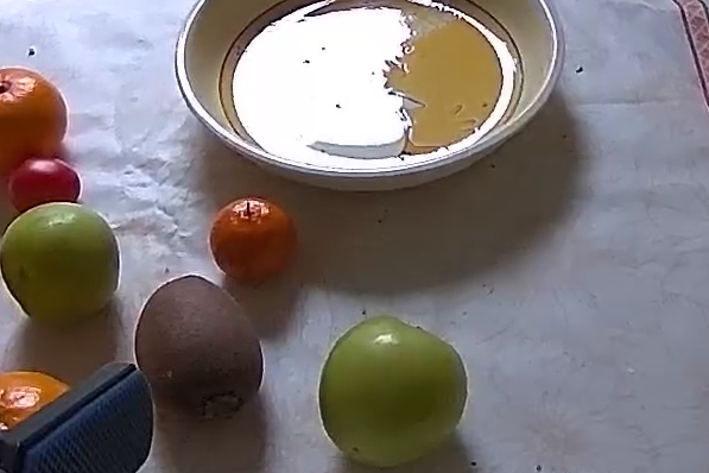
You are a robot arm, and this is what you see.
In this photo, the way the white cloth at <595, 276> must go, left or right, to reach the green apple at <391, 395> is left.
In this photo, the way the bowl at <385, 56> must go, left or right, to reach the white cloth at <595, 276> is right.
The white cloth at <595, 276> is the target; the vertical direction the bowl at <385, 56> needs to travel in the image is down.
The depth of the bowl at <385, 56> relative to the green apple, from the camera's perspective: farther.
